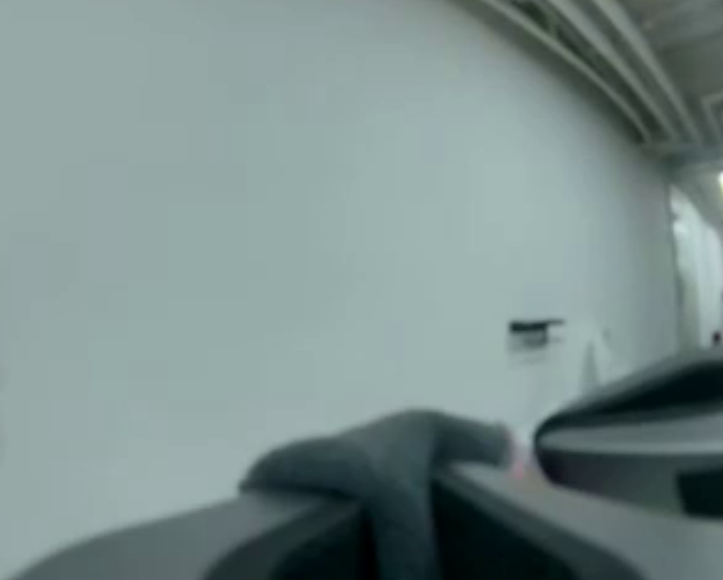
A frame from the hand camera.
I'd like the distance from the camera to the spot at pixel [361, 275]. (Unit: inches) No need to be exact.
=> 40 in or so.
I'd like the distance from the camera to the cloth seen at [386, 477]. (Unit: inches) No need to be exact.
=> 3 in or so.
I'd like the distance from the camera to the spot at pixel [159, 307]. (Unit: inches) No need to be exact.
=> 30 in or so.
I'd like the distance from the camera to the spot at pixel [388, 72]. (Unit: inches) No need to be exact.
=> 44 in or so.
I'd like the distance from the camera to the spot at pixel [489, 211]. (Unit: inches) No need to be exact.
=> 53 in or so.
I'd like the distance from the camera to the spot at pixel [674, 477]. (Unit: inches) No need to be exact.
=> 3 in or so.
